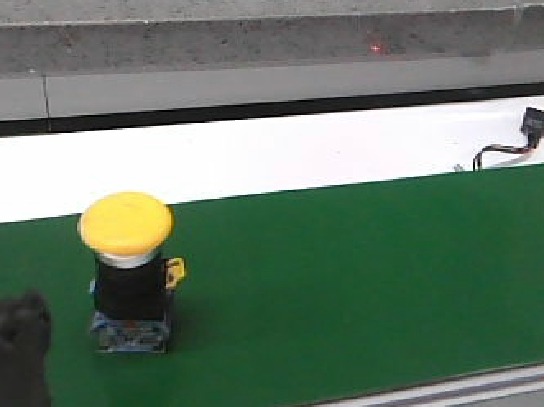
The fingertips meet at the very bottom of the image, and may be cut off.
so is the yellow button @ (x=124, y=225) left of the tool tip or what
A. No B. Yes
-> B
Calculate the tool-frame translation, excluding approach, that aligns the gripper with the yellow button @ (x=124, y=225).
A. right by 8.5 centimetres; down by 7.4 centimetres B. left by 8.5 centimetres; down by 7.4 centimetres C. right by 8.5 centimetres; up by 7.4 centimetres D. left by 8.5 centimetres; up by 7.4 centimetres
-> B
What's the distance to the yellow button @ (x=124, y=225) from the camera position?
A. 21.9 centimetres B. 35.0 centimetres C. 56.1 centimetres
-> B
